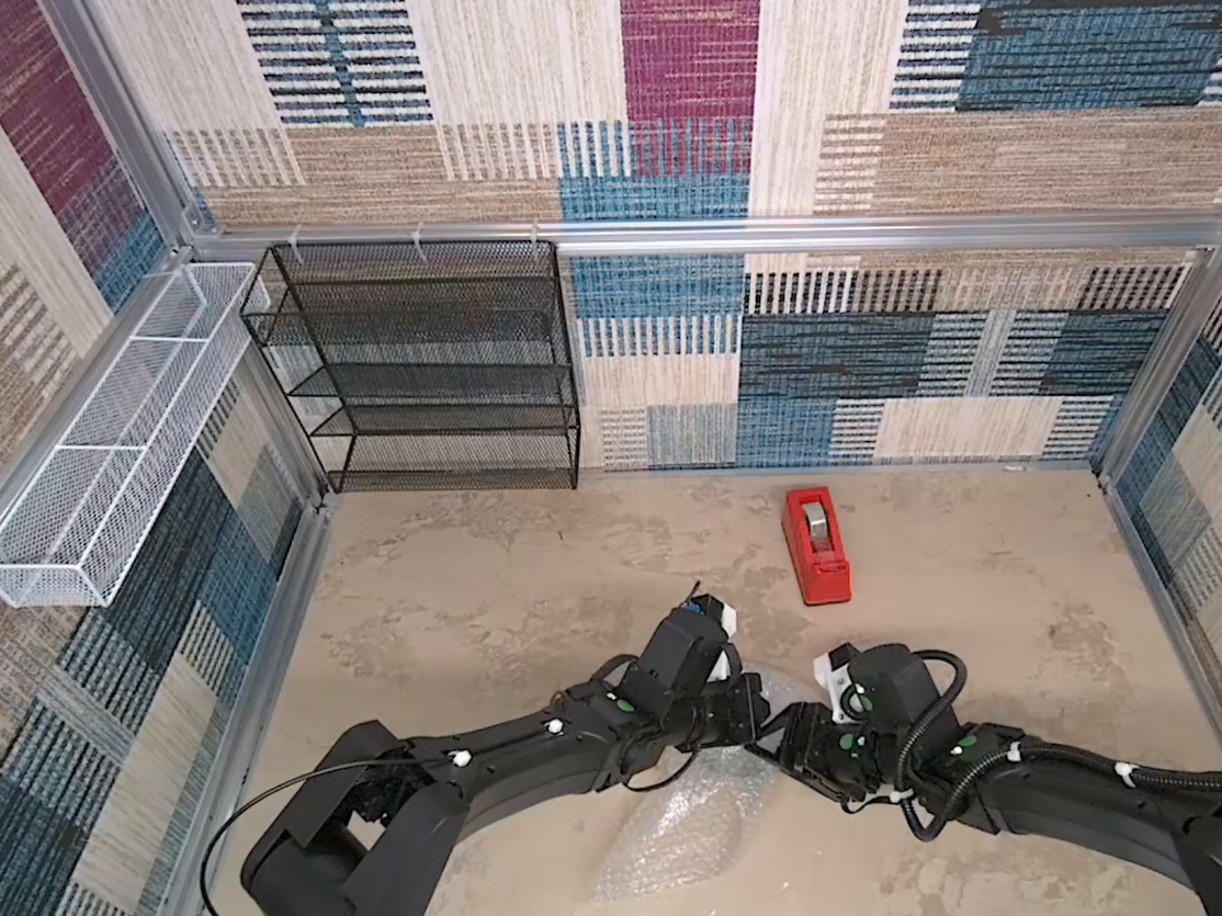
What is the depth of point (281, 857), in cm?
47.9
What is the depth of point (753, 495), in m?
1.21
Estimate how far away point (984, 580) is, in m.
1.11
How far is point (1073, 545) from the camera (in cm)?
114.8
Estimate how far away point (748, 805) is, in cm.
85.1
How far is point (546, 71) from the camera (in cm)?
82.8
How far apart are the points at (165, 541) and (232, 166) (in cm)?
41.3
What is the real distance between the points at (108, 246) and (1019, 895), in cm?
113.4
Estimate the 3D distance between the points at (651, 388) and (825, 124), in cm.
40.5
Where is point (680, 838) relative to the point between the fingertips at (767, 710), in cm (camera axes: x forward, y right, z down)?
-0.4, -9.3, 13.6
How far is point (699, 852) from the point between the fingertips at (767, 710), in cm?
16.6
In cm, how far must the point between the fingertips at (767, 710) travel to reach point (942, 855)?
23.8
